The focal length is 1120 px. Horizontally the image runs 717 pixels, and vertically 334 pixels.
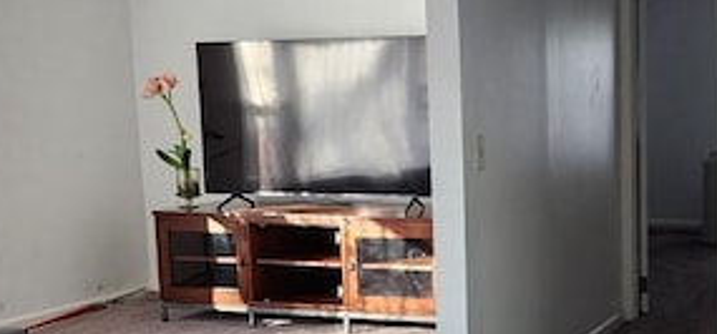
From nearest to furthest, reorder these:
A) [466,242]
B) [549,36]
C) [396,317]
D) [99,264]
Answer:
[466,242] < [549,36] < [396,317] < [99,264]

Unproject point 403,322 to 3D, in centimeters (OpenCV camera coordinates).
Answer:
(22, 77, 557)

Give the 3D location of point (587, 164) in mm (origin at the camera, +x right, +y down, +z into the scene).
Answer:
(1022, -15, 4951)

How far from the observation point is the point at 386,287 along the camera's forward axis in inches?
211

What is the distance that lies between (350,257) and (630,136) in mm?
1505

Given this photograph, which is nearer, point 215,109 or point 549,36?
point 549,36

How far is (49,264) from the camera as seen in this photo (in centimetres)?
616

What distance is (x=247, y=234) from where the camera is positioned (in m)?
5.73

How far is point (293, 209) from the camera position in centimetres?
585

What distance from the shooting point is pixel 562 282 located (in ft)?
15.0

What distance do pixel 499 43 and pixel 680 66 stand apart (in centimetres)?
584

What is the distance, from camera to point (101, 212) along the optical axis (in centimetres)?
651

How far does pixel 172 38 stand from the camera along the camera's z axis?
658 centimetres

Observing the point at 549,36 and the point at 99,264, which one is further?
the point at 99,264

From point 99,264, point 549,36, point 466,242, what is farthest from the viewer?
point 99,264

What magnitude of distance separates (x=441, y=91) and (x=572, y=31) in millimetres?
1335

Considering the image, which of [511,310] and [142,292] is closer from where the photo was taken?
[511,310]

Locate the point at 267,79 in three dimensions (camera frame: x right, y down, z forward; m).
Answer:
(-0.46, -0.45, 5.97)

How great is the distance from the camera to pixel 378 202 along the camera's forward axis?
595 cm

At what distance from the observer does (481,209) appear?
3742 millimetres

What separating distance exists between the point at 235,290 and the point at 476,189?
240 centimetres

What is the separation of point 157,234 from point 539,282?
94.9 inches

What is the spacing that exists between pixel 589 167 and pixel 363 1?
1642mm
